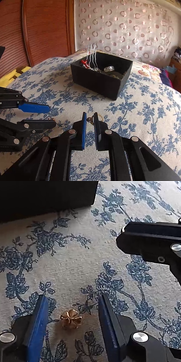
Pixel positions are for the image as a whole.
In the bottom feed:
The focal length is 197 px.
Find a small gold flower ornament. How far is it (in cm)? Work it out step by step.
Position in the image: (70, 319)
Opposite edges: (60, 322), (82, 316)
Apparent size = √((82 − 60)² + (322 − 316)²) = 23 px
True size ≈ 1.6 cm
Depth = focal length × true size / apparent size = 197 × 1.6 / 23 = 13.7 cm
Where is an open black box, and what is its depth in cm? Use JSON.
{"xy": [36, 193], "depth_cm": 17.9}
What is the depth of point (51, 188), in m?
0.182
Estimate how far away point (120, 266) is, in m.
0.170
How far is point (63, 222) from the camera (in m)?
0.200
